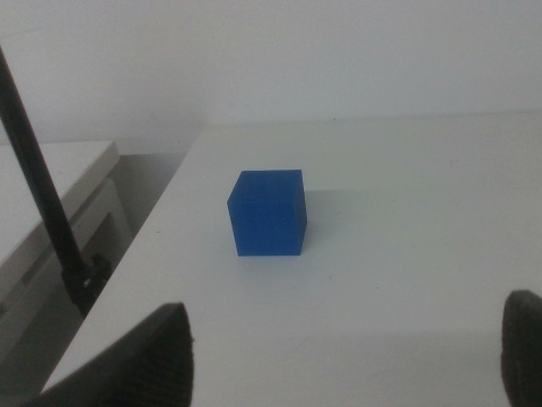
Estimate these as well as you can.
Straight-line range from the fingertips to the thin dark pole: 39.0 centimeters.
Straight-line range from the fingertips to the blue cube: 25.5 centimeters.
